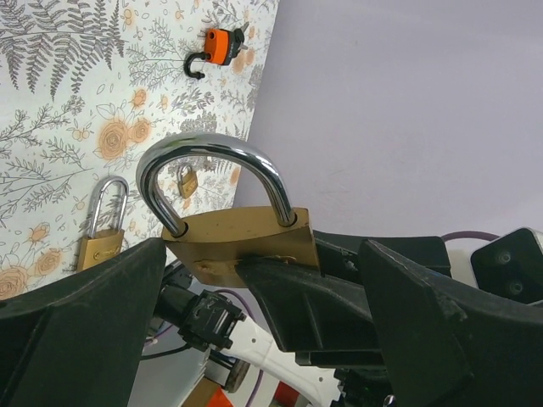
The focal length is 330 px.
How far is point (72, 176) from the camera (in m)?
0.32
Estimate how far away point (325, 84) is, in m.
0.65
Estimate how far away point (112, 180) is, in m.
0.37
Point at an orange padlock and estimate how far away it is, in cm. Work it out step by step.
Position in the image: (218, 49)
Opposite edges: (203, 44), (229, 63)
Size in pixels = √((229 − 203)² + (63 − 44)²) = 32 px
Real size ≈ 4.5 cm
Distance = focal length × real size ÷ size in pixels = 330 × 4.5 ÷ 32 = 46.4 cm
